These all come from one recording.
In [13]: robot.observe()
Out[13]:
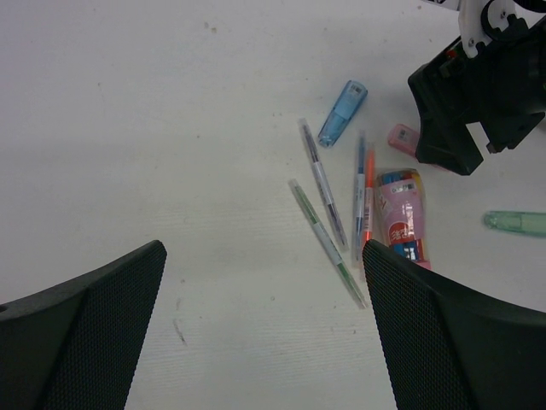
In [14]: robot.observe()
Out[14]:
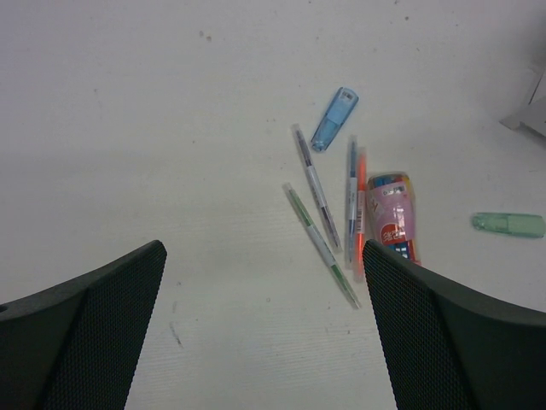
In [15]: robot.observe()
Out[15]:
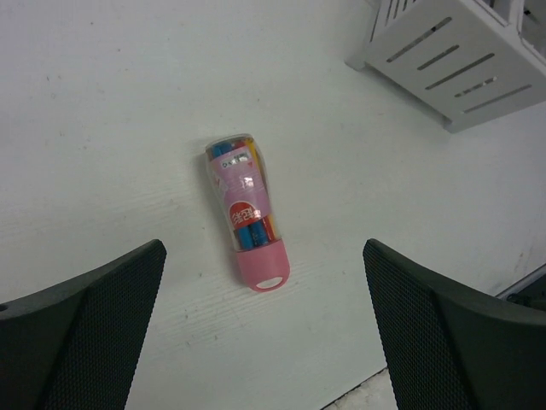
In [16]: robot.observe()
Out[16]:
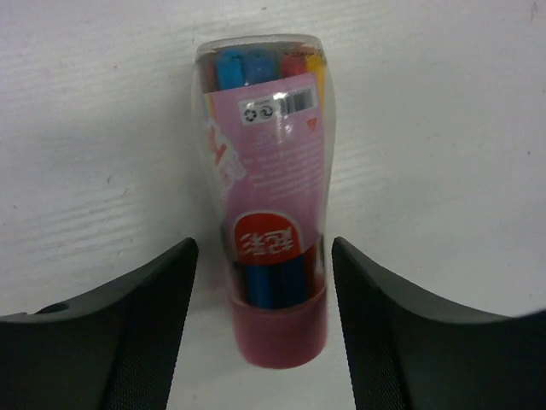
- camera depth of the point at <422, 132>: 15.8 centimetres
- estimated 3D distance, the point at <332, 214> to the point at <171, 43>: 10.1 centimetres
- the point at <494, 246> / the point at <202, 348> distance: 17.0 centimetres
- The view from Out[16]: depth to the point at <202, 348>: 16.7 centimetres
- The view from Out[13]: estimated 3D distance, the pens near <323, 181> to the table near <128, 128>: 21.7 centimetres
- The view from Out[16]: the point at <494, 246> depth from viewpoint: 18.7 centimetres
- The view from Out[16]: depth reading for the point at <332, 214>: 16.1 centimetres
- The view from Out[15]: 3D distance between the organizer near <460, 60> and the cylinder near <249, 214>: 26.7 centimetres
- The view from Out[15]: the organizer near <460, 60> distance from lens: 33.3 centimetres
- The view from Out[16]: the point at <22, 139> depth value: 12.5 centimetres
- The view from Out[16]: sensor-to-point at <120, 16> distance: 12.1 centimetres
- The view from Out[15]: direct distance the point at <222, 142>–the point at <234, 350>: 17.9 centimetres
